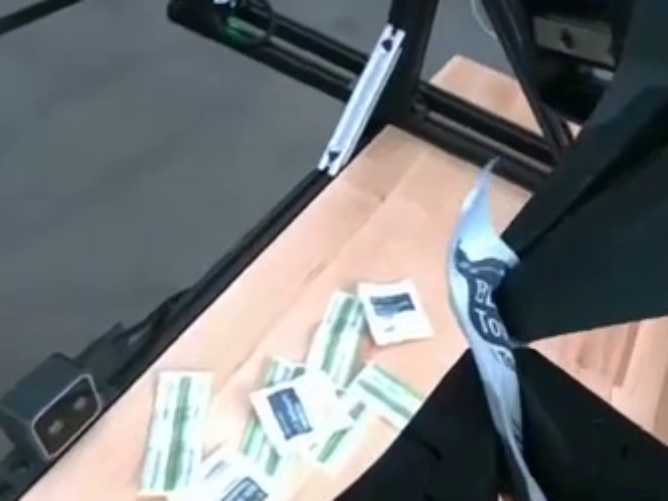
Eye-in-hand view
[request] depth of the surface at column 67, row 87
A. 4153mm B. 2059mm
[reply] B.
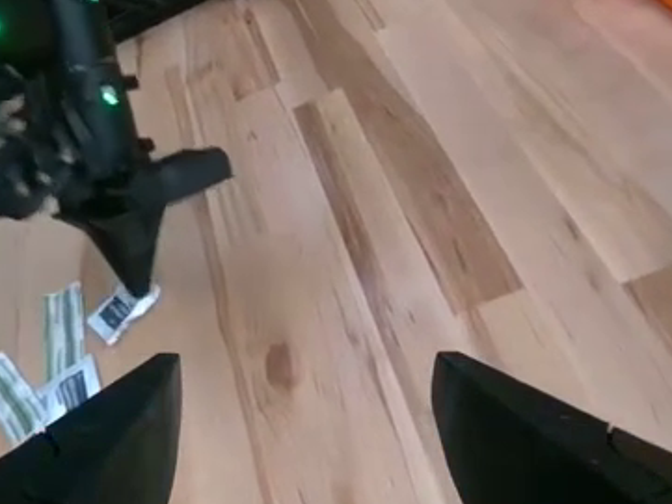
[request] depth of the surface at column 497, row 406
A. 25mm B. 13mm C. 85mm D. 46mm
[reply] C.
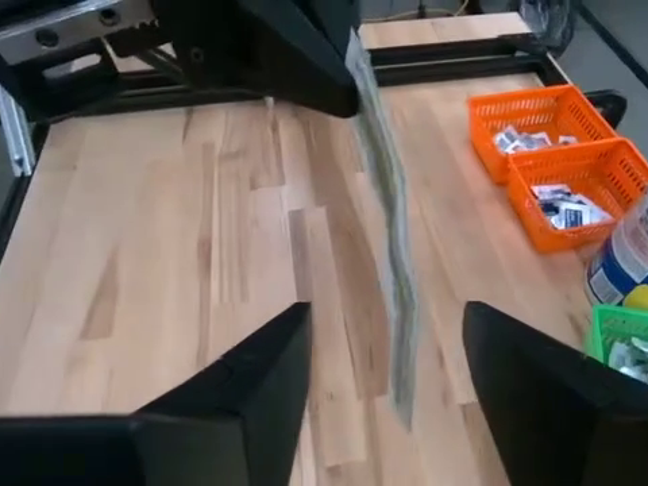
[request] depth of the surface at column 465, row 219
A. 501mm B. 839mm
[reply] A.
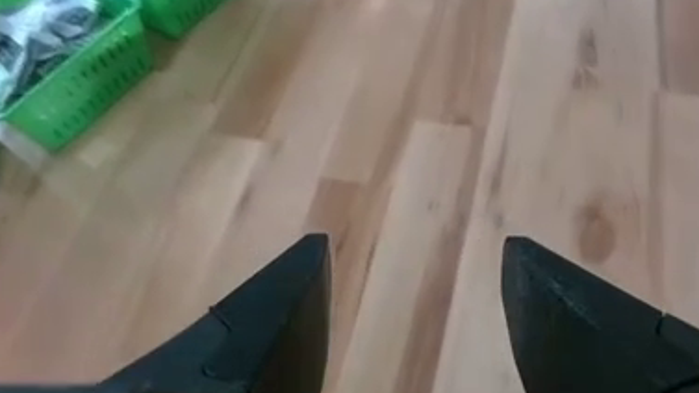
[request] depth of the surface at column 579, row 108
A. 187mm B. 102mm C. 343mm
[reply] C.
